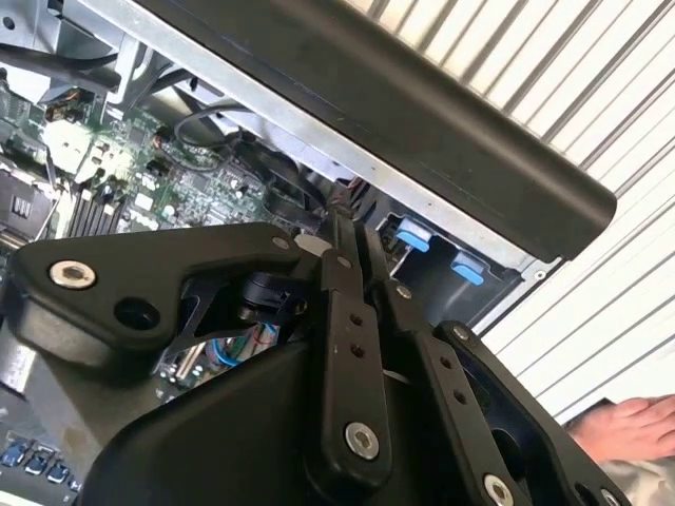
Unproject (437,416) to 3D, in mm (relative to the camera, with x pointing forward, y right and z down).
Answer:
(79, 19, 32)

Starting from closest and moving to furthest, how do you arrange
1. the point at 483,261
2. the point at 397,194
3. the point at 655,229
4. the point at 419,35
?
the point at 397,194
the point at 483,261
the point at 419,35
the point at 655,229

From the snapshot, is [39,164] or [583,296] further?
[583,296]

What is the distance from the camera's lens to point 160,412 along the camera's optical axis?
2.44 inches

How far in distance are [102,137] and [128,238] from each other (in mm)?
303

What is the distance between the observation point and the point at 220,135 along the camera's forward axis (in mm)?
325

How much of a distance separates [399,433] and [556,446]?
37 millimetres

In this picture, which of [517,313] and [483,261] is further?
[517,313]

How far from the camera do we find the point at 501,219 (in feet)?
0.567

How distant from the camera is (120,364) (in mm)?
66

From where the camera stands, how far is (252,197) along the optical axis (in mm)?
346

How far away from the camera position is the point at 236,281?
107 mm

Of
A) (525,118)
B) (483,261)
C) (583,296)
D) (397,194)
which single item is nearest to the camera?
(397,194)

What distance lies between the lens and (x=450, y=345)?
0.115m

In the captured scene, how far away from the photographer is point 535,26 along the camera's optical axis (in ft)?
0.900

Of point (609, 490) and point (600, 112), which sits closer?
point (609, 490)

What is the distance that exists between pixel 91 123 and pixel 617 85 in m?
0.394

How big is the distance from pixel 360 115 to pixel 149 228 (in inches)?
11.07

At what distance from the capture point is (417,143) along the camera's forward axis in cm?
16.1

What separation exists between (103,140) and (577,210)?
0.339m

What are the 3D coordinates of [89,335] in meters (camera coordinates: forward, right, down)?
(0.063, -0.037, 0.013)

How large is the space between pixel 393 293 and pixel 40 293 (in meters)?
0.090

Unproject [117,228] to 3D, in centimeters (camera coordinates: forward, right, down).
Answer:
(37.5, -19.7, -2.1)
